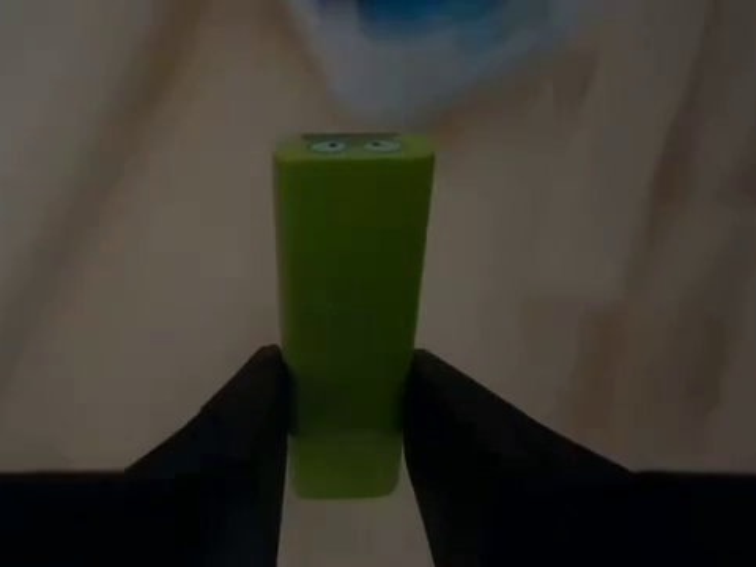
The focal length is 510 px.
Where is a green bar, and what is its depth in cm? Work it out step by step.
Location: (347, 307)
Opposite edges: (281, 315), (418, 315)
Span in the image = 418 - 281 = 137 px
Actual span ~ 2.4 cm
Distance from the camera = focal length * actual span / span in the image = 510 * 2.4 / 137 = 8.9 cm
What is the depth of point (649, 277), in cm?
23.6
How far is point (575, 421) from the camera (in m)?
0.223
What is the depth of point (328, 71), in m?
0.268
